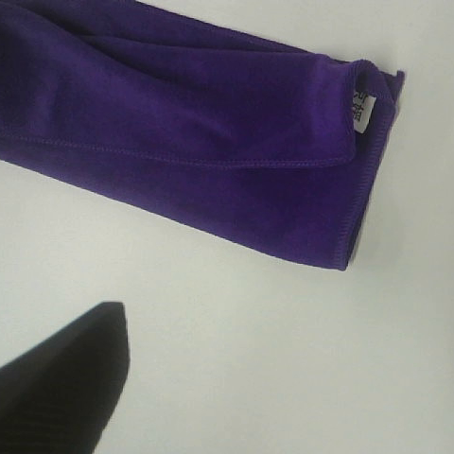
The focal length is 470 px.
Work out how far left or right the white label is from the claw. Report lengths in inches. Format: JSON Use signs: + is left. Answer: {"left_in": -1.8}
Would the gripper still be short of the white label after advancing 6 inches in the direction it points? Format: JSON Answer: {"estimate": true}
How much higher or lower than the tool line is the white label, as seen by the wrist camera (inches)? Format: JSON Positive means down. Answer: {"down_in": -1.1}
